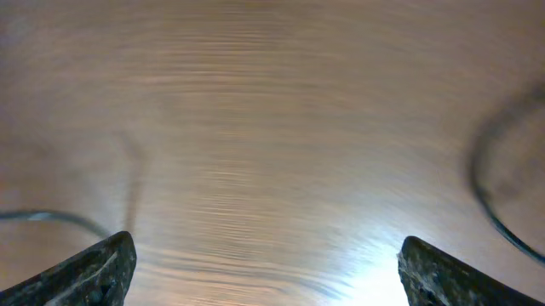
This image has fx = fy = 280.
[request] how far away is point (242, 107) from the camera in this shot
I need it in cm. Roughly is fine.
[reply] about 22 cm
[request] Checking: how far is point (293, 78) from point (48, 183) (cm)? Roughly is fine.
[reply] about 25 cm
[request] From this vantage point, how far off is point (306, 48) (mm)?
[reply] about 210 mm
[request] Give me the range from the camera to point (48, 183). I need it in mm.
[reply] about 265 mm
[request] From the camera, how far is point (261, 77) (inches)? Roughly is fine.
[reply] about 9 in
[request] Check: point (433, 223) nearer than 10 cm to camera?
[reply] no
